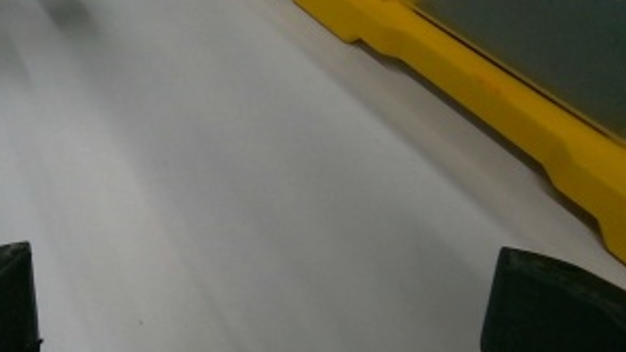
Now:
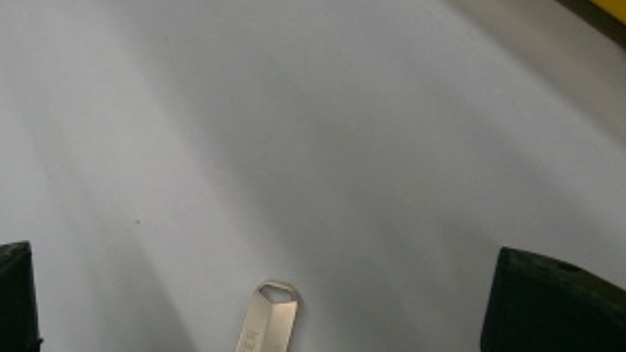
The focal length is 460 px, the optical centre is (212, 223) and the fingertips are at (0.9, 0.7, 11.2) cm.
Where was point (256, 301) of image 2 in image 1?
out of view
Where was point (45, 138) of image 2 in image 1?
[64, 246]
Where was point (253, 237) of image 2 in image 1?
[235, 335]
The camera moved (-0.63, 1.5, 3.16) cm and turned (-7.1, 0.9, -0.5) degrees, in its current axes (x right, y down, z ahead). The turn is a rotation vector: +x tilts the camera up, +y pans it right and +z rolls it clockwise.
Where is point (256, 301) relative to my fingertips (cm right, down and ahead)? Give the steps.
In image 1: out of view, so can't triangulate
Depth: about 12.0 cm
Right of the camera = (x - centre x) * depth / focal length = (256 - 212) * 12.0 / 460 = 1.1 cm
Down from the camera = (y - centre y) * depth / focal length = (301 - 223) * 12.0 / 460 = 2.0 cm
From the fingertips = (right, down, depth) - fingertips = (1.1, 2.0, 12.0) - (0.9, 0.7, 11.2) = (0.2, 1.3, 0.8) cm
Is that point where the fingertips would close? maybe
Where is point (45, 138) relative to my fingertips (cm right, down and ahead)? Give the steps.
In image 1: (64, 246)
Lens distortion: small
Corrected for the turn = (64, 246) rotated by (7.1, -0.9, 0.5) degrees = (56, 188)
Parallax in y = 188 - 138 = 50 px
Pixels from centre = 188 - 223 = -35 px
Depth = (focal length * move down - pixels from centre * move ahead) / parallax = (460 * 1.5 - (-35) * 3.16) / 50 = (690 - (-110.6)) / 50 = 800.6 / 50 = 16.0 cm
Right of the camera = (x - centre x) * depth / focal length = (45 - 212) * 16.0 / 460 = -5.8 cm
Down from the camera = (y - centre y) * depth / focal length = (138 - 223) * 16.0 / 460 = -3.0 cm
From the fingertips = (right, down, depth) - fingertips = (-5.8, -3.0, 16.0) - (0.9, 0.7, 11.2) = (-6.7, -3.7, 4.8) cm
Is that point where the fingertips would close? no
